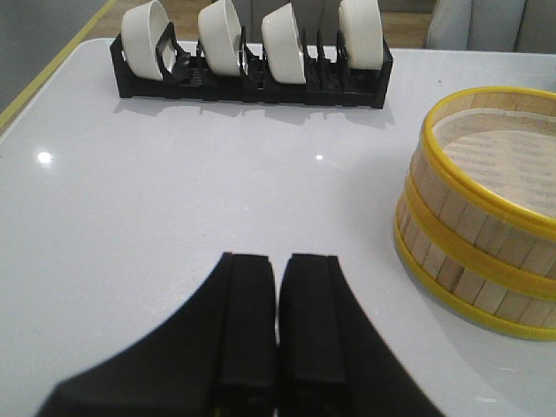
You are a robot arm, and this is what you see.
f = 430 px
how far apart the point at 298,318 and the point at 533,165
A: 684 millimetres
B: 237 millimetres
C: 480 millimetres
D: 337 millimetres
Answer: D
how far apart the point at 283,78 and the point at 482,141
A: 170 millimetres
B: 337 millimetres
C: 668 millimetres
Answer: B
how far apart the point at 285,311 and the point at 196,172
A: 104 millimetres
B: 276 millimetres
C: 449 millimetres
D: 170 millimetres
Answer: C
